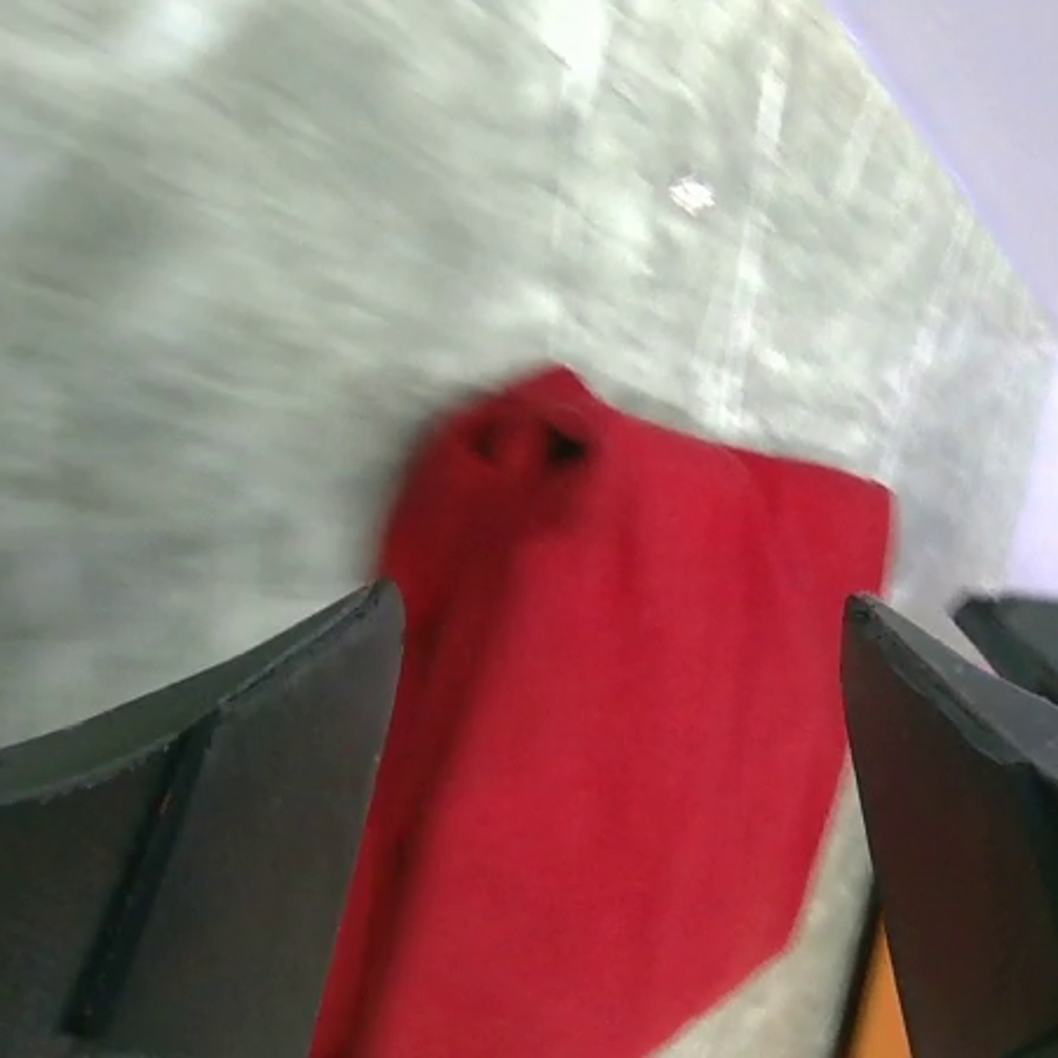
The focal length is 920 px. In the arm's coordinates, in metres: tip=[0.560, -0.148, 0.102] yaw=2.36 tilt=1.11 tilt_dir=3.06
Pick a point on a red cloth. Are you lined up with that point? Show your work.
Red cloth: pixel (608, 775)
Where the gripper would land if it went straight down: (304, 524)
Gap right in the picture ≈ 0.069 m
Gap up in the picture ≈ -0.085 m
Picture right, in the arm's axes = (cos(yaw), sin(yaw)) = (cos(2.36), sin(2.36)) = (-0.710, 0.704)
Picture up, in the arm's axes = (-sin(yaw), cos(yaw)) = (-0.704, -0.710)
Move = gap right × picture right + gap up × picture up = 0.069 × (-0.710, 0.704) + (-0.085) × (-0.704, -0.710) = (0.011, 0.109) m
New position = tip + move = (0.560, -0.148) + (0.011, 0.109) = (0.571, -0.039) m
Length of the move = √(0.011² + 0.109²) = 0.110 m
Lined up (within 0.02 m)? 0.110 ≥ 0.02, so no
